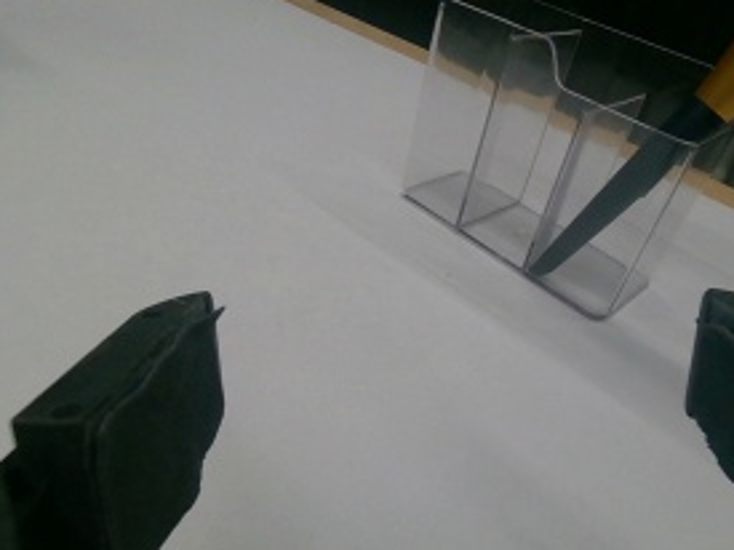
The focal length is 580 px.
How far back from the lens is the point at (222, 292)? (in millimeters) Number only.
231

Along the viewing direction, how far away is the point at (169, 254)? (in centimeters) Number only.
24.4

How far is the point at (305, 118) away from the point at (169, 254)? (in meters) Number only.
0.165

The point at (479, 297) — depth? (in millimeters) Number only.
254

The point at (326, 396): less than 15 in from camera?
Yes.

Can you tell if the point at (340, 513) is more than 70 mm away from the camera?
Yes.

